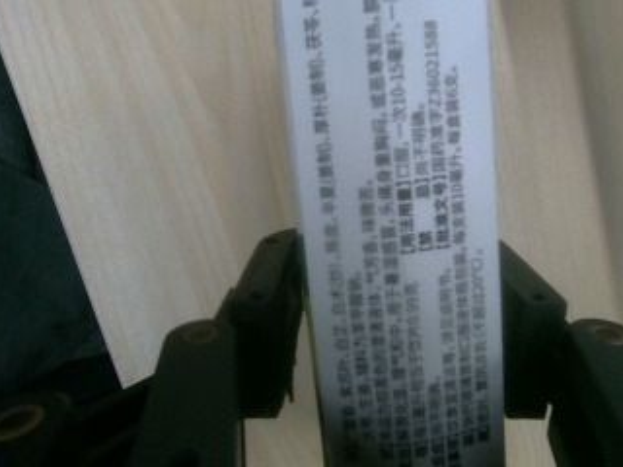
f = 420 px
Give me the depth of the point at 343,69. Use millimetres. 66 millimetres.
Which is at a greater distance from the camera, the point at 49,218 or the point at 477,360? The point at 49,218.
depth of the point at 222,195
Use millimetres. 151 millimetres.
